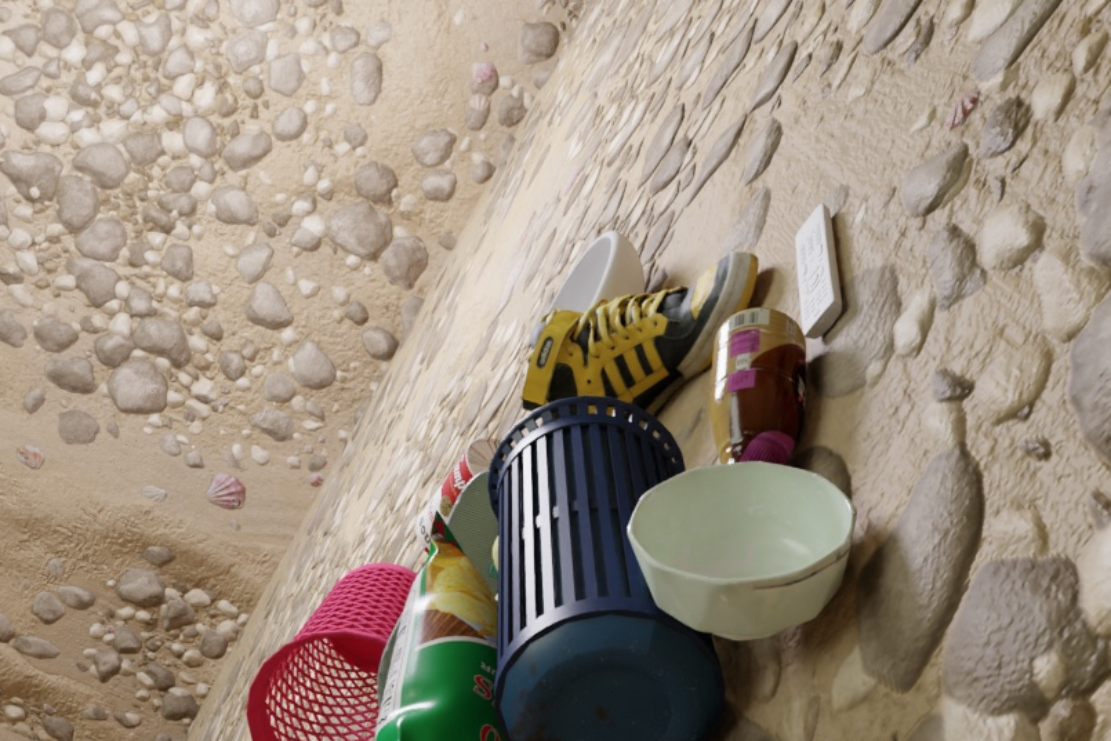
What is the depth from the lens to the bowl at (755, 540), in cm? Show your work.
Edges: (627, 539), (852, 539)
True size across the view ≈ 11.8 cm
Size in the image = 852 - 627 = 225 px
Focal length ≈ 1270 px
Distance from the camera = focal length · true size / size in the image = 1270 · 11.8 / 225 = 66.6 cm
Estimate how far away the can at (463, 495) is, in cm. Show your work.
Edges: (479, 440), (479, 565)
True size across the view ≈ 12.9 cm
Size in the image = 565 - 440 = 125 px
Distance from the camera = focal length · true size / size in the image = 1270 · 12.9 / 125 = 131.1 cm
